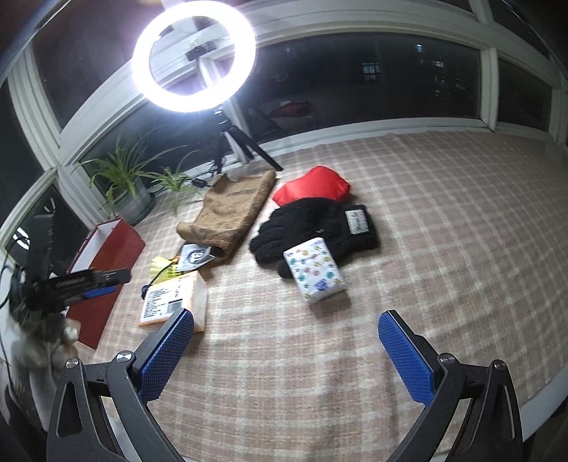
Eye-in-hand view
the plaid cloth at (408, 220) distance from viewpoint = 0.312 m.
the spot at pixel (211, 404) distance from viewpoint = 0.213 m.
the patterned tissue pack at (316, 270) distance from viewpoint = 0.263 m.
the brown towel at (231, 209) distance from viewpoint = 0.443 m.
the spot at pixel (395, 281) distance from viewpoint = 0.258 m.
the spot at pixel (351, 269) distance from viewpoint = 0.288 m.
